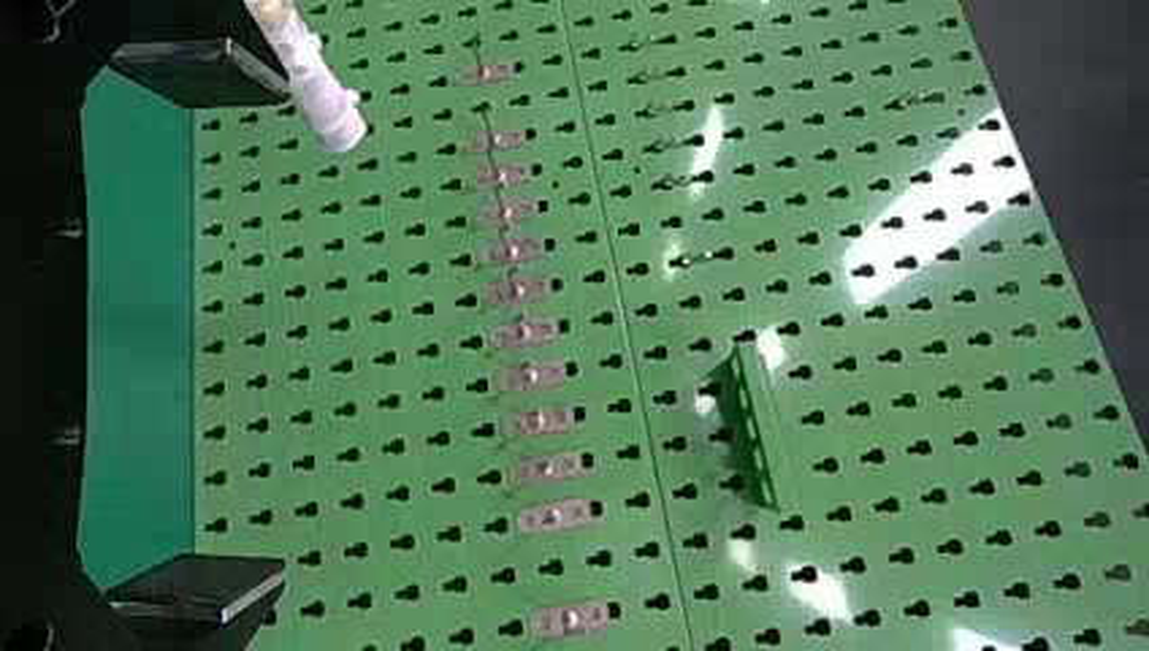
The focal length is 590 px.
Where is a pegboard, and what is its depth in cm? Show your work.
Position in the image: (770, 196)
Endpoints: (199, 325), (1090, 325)
Span in the image = 1090 - 199 = 891 px
Actual span ≈ 100.5 cm
Depth = focal length · actual span / span in the image = 590 · 100.5 / 891 = 66.5 cm
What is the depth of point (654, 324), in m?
0.66
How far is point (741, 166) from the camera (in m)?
0.70
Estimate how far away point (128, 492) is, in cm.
55.3
